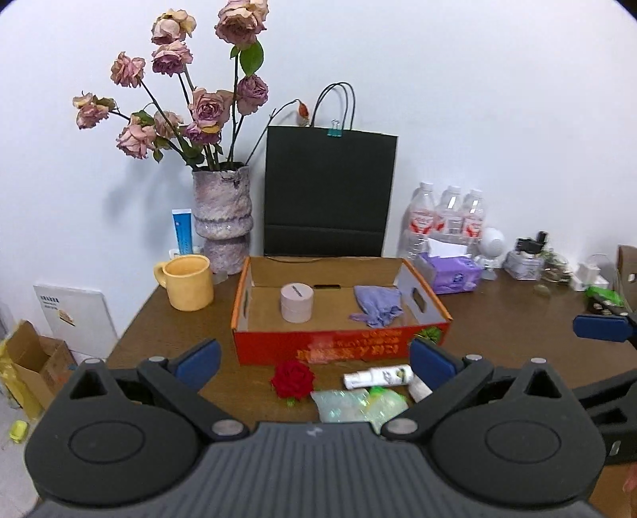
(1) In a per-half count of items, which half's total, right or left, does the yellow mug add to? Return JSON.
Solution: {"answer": "left"}
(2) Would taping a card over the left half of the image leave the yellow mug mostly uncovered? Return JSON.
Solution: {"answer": "no"}
